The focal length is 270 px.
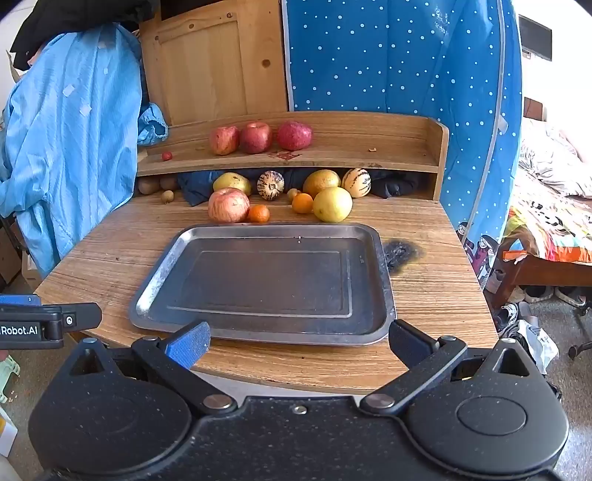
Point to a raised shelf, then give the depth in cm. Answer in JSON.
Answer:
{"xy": [370, 130], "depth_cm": 51.0}

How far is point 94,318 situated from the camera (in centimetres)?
15.2

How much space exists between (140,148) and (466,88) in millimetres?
746

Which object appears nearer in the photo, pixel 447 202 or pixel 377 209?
pixel 377 209

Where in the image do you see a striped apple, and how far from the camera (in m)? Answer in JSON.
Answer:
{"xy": [228, 204], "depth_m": 0.413}

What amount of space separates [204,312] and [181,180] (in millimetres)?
359

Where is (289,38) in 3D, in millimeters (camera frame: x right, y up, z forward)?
(-19, 427, 424)

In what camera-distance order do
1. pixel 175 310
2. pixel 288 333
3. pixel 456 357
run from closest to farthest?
pixel 456 357
pixel 288 333
pixel 175 310

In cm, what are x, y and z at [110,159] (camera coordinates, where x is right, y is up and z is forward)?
(-42.3, 21.3, 48.6)

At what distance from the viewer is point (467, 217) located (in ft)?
1.83

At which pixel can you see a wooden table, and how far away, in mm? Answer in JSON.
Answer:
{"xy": [437, 296], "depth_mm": 291}

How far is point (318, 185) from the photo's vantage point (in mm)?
459

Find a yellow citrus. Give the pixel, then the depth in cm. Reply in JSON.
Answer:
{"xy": [332, 204], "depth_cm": 39.6}

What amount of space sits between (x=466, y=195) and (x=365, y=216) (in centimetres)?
28.9

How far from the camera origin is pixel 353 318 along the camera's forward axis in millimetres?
282

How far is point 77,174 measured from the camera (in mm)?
417

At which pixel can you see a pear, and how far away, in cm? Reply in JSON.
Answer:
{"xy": [232, 182], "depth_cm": 47.8}

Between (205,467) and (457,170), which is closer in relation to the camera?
(205,467)

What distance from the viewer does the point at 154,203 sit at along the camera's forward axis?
540 millimetres

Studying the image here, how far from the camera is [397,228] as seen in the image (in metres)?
0.41

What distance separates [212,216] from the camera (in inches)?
16.76

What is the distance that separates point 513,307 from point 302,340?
4.201 ft

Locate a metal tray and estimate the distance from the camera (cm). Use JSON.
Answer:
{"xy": [383, 296], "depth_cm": 28.4}
